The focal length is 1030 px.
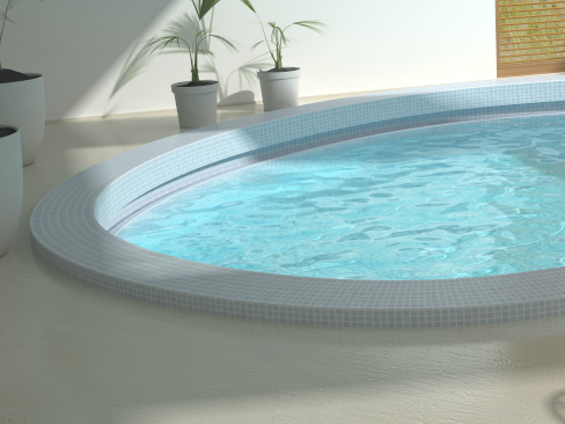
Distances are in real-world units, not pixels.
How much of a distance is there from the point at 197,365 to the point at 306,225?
2.79 meters

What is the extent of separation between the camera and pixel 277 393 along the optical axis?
366 cm

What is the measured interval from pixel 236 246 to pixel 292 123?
2651mm

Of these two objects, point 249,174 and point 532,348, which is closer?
point 532,348

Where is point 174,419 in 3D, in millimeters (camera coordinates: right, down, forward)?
(-354, 686, 3530)

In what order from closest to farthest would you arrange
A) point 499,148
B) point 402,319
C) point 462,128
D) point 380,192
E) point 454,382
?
point 454,382, point 402,319, point 380,192, point 499,148, point 462,128

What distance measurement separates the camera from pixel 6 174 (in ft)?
17.5

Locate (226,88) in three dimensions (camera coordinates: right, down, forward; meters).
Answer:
(-0.54, -1.19, 9.96)

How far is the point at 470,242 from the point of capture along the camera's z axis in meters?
6.04

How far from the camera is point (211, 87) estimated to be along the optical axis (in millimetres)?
8829

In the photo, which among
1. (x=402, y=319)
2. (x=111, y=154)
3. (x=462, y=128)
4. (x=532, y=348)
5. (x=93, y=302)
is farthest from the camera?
(x=462, y=128)

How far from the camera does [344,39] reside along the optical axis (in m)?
10.1

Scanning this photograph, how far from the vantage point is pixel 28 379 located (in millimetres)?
3956

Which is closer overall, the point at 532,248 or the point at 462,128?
the point at 532,248

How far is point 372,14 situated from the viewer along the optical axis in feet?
33.2

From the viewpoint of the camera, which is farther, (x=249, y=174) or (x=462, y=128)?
(x=462, y=128)

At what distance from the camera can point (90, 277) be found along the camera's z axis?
4.95 m

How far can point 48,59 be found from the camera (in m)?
9.53

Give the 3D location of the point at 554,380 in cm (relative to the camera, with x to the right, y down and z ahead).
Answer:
(95, 59, 357)

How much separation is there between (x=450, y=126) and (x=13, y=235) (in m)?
5.15

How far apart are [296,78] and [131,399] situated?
6140mm

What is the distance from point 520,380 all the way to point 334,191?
3.98 metres

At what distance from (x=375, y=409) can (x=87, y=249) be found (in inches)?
88.6
